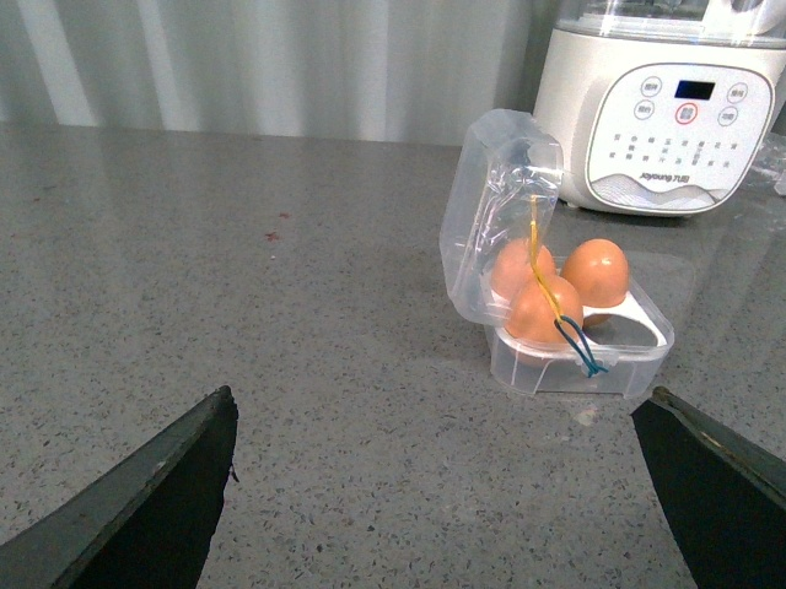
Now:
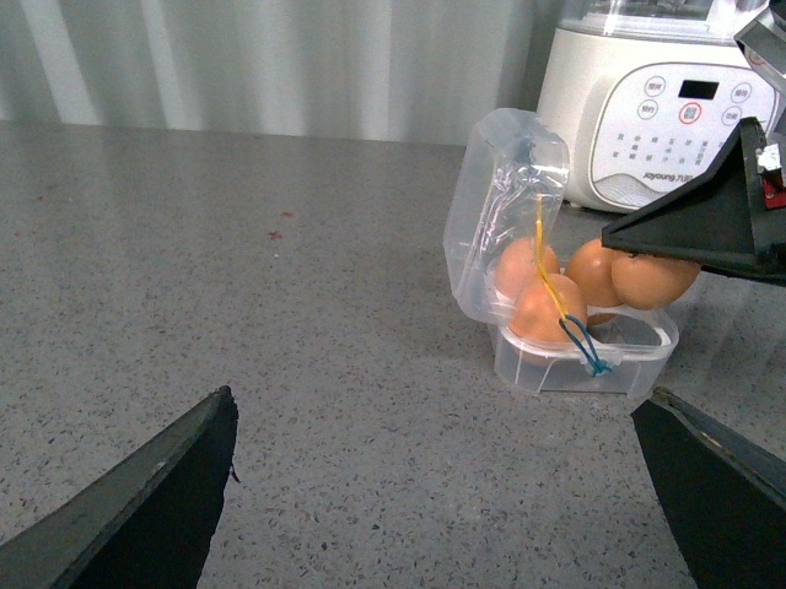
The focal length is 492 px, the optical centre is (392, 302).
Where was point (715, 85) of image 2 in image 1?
[711, 85]
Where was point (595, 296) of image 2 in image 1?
[591, 297]
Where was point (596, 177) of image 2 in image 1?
[592, 177]
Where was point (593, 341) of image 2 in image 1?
[589, 342]
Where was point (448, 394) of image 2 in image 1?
[444, 395]
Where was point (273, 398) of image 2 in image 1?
[269, 399]
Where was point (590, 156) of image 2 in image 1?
[586, 156]
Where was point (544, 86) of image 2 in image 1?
[541, 86]
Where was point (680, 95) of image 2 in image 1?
[677, 95]
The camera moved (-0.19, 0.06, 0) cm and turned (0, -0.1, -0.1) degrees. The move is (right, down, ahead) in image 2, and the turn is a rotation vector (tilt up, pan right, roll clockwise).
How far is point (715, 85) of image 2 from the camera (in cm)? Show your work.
In image 1: (711, 85)
Lens distortion: small
Without the rotation = (711, 85) rotated by (0, 0.1, 0.1) degrees = (713, 85)
Disparity in x = 713 - 715 = -2 px, too small to triangulate
Estimated depth ≈ 42.2 cm
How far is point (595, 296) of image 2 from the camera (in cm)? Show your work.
In image 1: (591, 297)
Lens distortion: small
Without the rotation = (591, 297) rotated by (0, 0.1, 0.1) degrees = (592, 297)
Disparity in x = 592 - 595 = -3 px, too small to triangulate
Estimated depth ≈ 28.9 cm
